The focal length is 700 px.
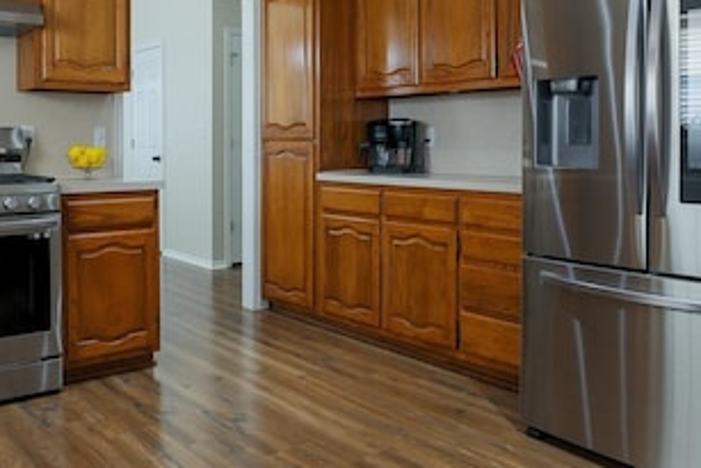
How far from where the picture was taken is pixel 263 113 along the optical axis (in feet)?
15.2

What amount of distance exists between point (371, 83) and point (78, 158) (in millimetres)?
1840

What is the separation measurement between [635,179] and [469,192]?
3.37 feet

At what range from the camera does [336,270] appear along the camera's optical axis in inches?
167

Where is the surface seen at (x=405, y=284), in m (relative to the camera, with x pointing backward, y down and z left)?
(-3.84, 0.25, -0.26)

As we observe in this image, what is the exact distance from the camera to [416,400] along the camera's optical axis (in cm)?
329

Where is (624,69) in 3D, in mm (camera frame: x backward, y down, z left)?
(-2497, -564, -901)

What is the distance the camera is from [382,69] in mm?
4265

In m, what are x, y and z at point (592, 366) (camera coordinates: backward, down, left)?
(-2.71, 0.45, -0.82)

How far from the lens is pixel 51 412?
2892 millimetres

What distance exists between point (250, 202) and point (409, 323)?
150 centimetres

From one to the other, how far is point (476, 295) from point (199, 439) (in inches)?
58.4

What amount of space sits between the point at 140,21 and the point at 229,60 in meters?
1.40

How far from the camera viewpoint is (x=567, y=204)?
2705mm

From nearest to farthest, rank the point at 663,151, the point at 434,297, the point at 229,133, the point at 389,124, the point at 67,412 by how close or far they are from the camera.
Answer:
the point at 663,151 < the point at 67,412 < the point at 434,297 < the point at 389,124 < the point at 229,133

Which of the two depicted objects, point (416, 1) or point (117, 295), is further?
point (416, 1)

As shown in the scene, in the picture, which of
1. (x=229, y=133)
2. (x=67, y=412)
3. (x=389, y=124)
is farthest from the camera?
(x=229, y=133)

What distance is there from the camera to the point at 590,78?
102 inches

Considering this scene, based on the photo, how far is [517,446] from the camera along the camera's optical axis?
9.41ft

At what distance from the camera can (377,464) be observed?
2.62 m

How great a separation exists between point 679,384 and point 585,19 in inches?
48.9

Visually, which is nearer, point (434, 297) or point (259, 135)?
point (434, 297)
